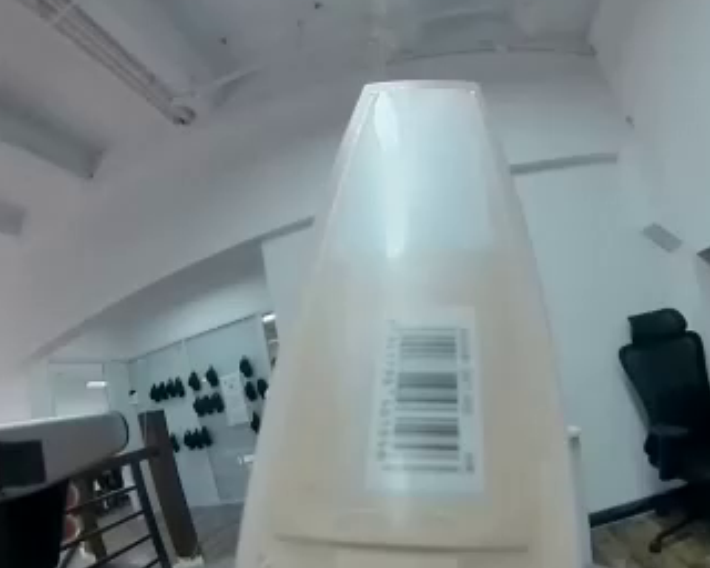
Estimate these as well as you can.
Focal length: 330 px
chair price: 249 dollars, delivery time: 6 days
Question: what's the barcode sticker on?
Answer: it's on the front of the large pale translucent object.

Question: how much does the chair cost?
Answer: the chair costs 249 dollars.

Question: dist the surface at (531, 298) to the spot located at (422, 400)? Roughly is fine.
Answer: 0.05 m

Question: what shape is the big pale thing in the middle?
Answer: it's a tapered shape, narrow with a flat top and wider towards the bottom.

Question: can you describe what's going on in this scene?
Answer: it's an indoor room with white walls and a high white ceiling, seen from up close behind a big pale translucent object. there's a black office chair off to the right, and a dark railing on the left. further back, a bunch of small dark items hang on a wall.

